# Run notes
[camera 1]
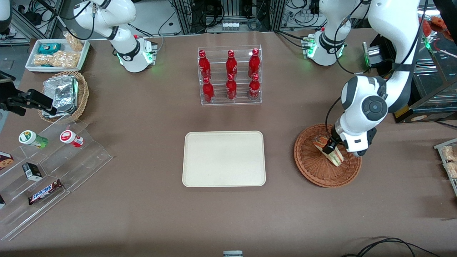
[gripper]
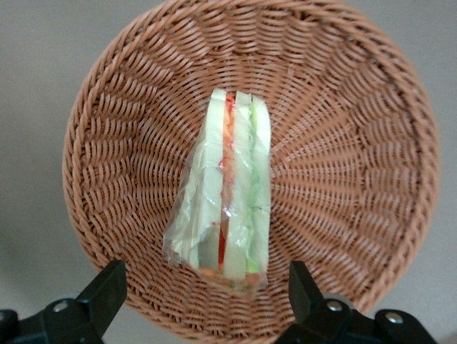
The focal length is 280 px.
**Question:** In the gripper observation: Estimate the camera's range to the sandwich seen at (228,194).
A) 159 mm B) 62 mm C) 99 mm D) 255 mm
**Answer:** A

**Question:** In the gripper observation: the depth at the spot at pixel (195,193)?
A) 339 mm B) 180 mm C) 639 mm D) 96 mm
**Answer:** B

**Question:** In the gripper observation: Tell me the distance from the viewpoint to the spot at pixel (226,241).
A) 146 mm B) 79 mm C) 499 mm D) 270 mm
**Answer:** A

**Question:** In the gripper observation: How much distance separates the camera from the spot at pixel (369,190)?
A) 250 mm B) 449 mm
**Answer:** A

